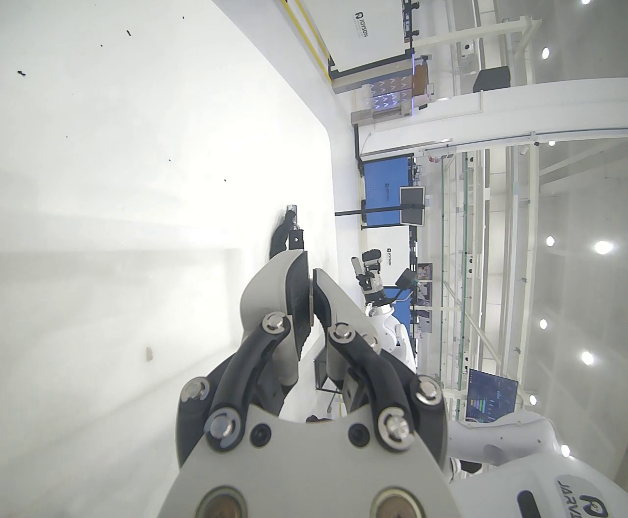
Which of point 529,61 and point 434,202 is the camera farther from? point 434,202
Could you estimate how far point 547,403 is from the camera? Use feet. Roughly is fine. 13
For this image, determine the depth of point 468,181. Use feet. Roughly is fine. 17
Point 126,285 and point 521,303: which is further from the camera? point 521,303
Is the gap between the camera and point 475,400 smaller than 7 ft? No.
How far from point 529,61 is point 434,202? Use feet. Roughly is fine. 10
